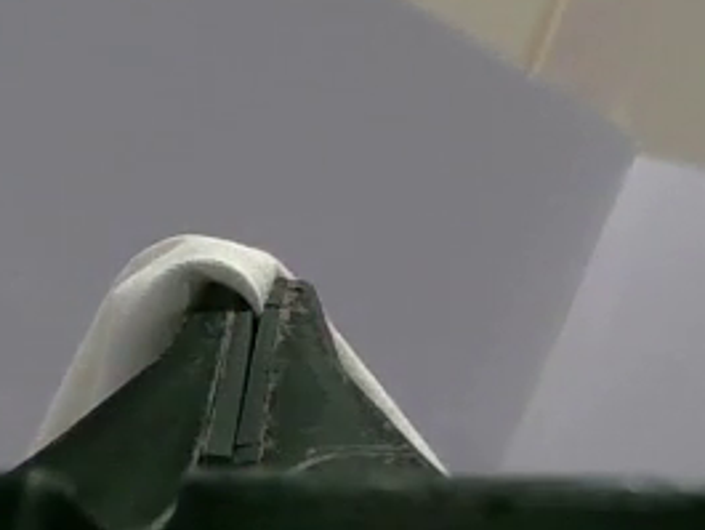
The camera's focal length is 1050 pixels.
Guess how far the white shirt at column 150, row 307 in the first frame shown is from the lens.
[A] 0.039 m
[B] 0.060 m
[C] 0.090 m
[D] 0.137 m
D
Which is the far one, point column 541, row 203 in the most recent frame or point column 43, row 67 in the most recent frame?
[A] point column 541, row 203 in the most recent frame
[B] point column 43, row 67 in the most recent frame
A
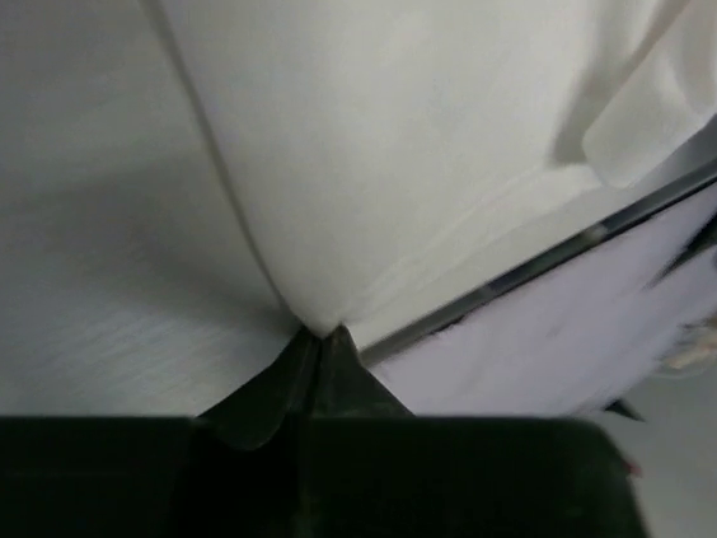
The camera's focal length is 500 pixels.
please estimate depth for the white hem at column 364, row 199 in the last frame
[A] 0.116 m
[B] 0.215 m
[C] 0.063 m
A
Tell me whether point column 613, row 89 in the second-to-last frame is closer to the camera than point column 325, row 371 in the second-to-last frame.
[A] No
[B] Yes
A
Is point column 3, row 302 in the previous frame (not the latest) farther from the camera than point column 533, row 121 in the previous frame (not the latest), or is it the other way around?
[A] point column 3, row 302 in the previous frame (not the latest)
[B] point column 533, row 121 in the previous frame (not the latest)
B
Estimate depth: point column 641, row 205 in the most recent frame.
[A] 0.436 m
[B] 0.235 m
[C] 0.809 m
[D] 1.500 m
B
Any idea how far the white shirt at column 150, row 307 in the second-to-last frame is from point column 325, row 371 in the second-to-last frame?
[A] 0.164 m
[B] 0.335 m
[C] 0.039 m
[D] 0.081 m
C
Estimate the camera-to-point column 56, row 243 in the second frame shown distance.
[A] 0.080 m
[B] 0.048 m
A
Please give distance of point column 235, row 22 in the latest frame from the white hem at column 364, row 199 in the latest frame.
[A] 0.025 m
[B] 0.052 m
B
